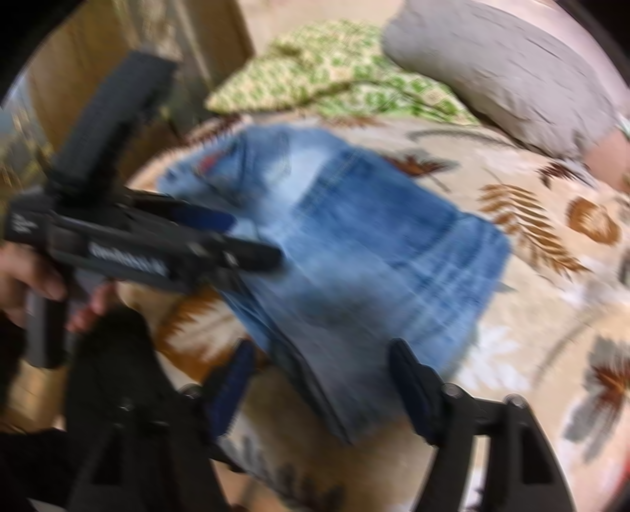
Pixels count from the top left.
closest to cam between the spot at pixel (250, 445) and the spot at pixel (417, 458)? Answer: spot at pixel (417, 458)
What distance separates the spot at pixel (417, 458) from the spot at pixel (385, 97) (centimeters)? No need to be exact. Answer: 55
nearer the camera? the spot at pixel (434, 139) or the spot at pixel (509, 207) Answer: spot at pixel (509, 207)
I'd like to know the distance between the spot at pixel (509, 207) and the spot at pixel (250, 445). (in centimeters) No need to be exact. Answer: 34
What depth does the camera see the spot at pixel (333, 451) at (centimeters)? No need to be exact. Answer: 12
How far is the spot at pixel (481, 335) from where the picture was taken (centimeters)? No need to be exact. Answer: 14
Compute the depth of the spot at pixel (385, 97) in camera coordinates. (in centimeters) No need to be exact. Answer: 37
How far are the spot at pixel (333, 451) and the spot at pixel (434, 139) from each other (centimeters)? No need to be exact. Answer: 42
